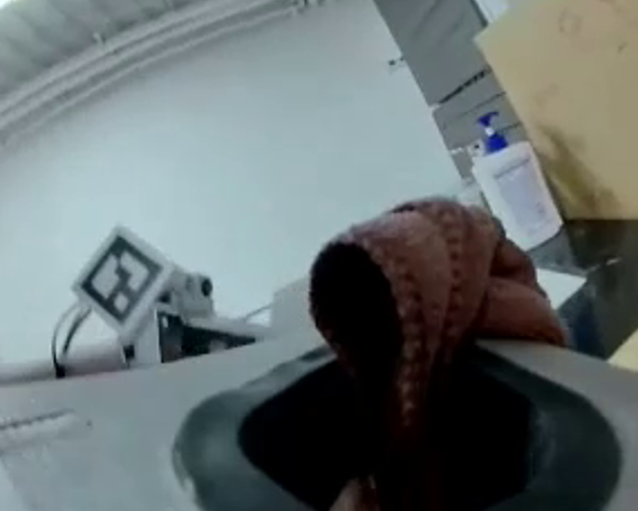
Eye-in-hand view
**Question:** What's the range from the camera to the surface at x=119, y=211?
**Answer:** The depth is 252.6cm.

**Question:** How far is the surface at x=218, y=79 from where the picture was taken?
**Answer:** 242.9cm, roughly.

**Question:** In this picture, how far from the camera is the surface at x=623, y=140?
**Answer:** The camera is 28.0cm from the surface at x=623, y=140.

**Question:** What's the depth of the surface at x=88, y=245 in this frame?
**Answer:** Its depth is about 255.0cm.

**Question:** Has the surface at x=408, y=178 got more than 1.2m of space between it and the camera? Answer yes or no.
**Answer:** Yes.

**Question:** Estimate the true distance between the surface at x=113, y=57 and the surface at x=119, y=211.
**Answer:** Looks like 112.6cm.

